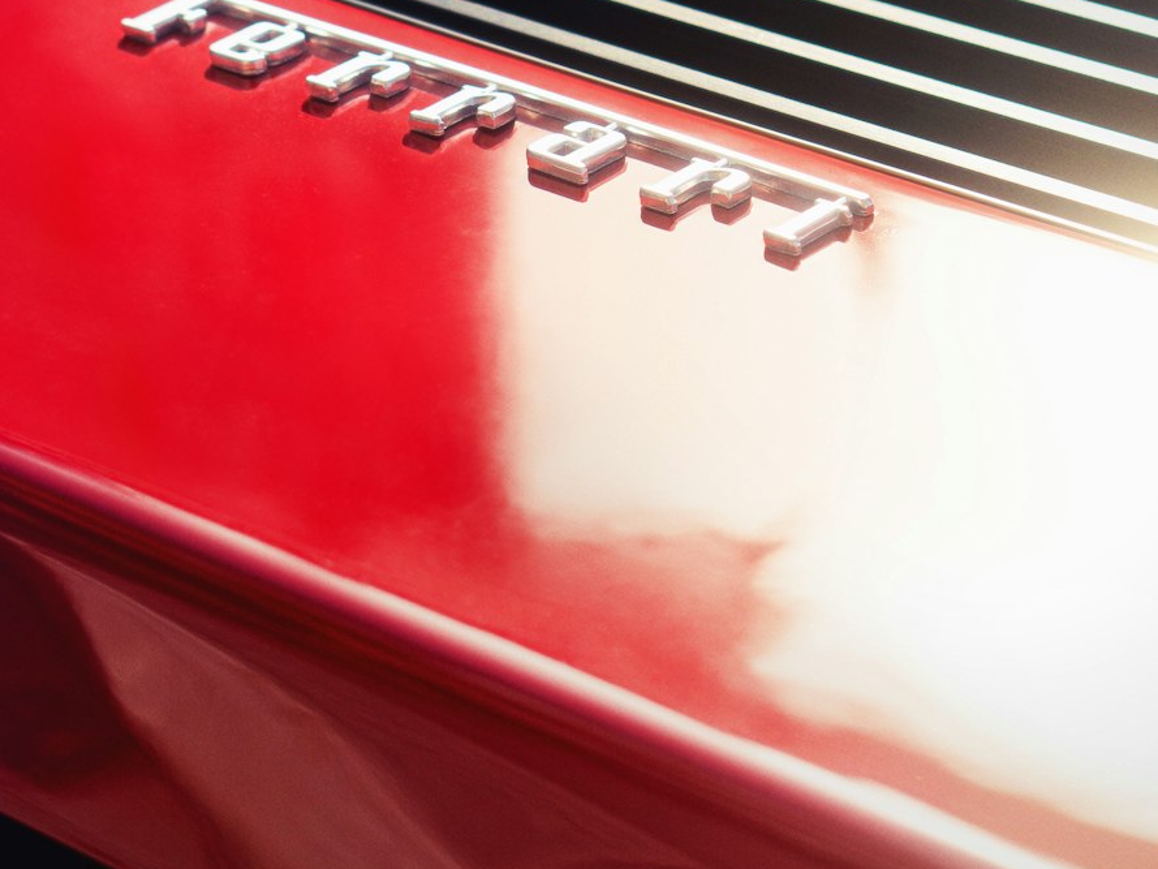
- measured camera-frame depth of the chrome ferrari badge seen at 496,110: 67.8 cm
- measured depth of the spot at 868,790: 51.3 cm
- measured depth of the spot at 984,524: 56.0 cm
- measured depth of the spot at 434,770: 54.4 cm
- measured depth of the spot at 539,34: 72.4 cm
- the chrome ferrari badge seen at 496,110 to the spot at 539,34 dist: 5.0 cm
